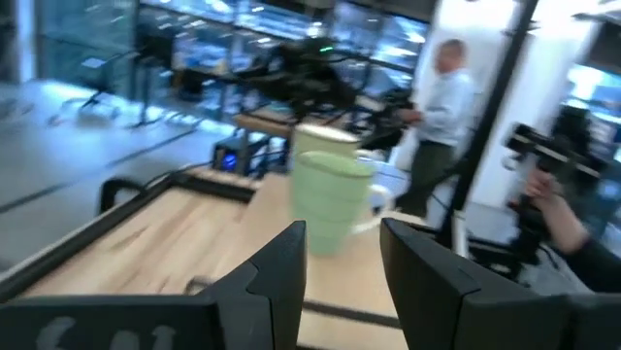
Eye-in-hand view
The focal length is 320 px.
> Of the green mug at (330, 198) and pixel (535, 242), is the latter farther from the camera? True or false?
true
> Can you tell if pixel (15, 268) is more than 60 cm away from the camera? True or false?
false
